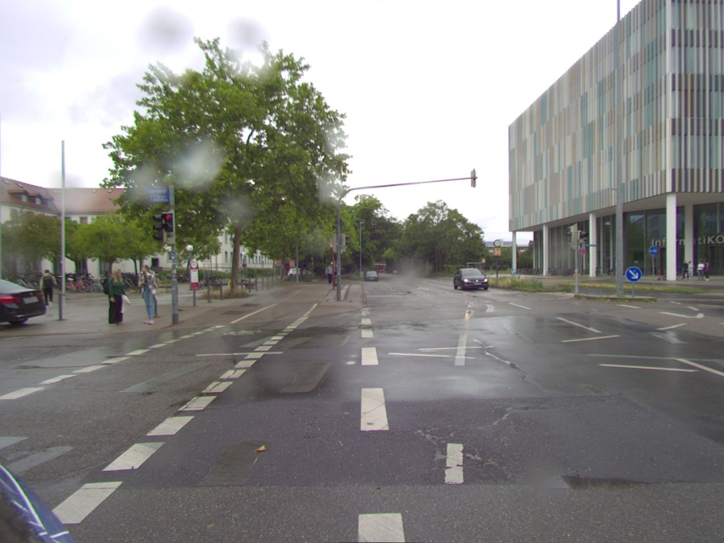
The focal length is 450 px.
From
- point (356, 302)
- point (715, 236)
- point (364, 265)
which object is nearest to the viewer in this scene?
point (356, 302)

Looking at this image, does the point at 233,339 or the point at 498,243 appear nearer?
the point at 233,339

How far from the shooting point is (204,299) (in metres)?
21.4

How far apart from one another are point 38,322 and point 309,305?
9.00 meters

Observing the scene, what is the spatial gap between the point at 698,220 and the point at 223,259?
62.7m

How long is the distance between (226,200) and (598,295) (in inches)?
618

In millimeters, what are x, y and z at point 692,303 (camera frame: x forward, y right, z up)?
(14531, 10969, -1037)

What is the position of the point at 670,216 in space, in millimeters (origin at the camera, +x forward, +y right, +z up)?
(41490, 29203, 5098)

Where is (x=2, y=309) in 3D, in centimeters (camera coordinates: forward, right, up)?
(1250, -958, -99)

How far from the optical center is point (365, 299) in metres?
22.5

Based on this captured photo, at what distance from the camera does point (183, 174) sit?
17.3 m

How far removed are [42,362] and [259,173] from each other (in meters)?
13.9

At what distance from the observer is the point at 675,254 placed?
4153 cm

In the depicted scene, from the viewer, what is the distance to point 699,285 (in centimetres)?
2615

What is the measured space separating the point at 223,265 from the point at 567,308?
62.1 metres

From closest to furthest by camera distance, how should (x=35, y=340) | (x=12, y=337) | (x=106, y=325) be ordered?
(x=35, y=340) → (x=12, y=337) → (x=106, y=325)

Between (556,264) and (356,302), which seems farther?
(556,264)

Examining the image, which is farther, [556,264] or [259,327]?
[556,264]

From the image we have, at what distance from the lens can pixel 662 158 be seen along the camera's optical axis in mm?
41676

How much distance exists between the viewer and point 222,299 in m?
21.3

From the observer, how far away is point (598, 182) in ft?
174

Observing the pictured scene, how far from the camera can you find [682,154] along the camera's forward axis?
134 feet

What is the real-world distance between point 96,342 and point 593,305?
13.9 m
